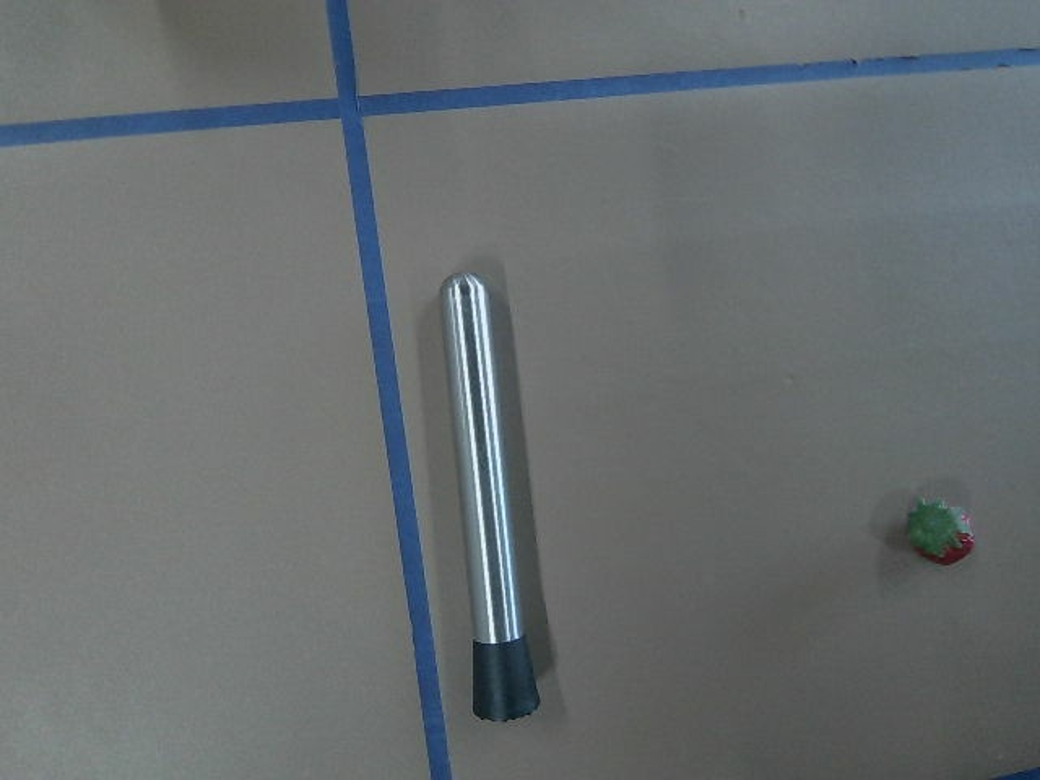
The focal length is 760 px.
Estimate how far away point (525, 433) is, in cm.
37.5
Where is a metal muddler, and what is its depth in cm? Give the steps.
Location: (504, 675)
Opposite edges: (472, 276), (507, 718)
Size in the image = sqrt((507 - 472)^2 + (718 - 276)^2) = 443 px
Actual size ≈ 20.7 cm
Distance from the camera = focal length * actual size / size in the image = 760 * 20.7 / 443 = 35.5 cm
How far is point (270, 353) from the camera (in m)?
0.358
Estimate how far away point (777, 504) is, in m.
0.395
